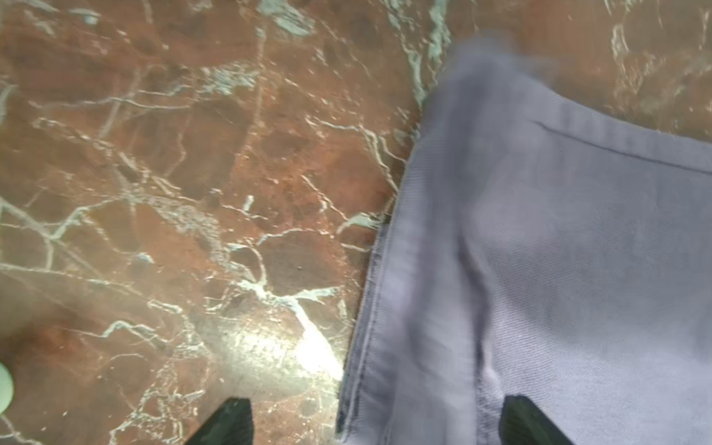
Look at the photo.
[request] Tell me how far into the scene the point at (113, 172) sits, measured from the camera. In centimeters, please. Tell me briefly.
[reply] The camera is separated from the point at (113, 172) by 20.3 cm.
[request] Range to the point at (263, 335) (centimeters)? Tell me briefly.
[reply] The camera is separated from the point at (263, 335) by 21.6 cm.
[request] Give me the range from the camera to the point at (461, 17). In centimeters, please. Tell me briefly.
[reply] The depth of the point at (461, 17) is 18.9 cm.
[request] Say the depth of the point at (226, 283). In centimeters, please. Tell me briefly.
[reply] From the viewpoint of this photo, the point at (226, 283) is 21.1 cm away.
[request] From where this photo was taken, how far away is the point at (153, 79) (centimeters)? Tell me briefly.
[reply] In this image, the depth of the point at (153, 79) is roughly 19.5 cm.
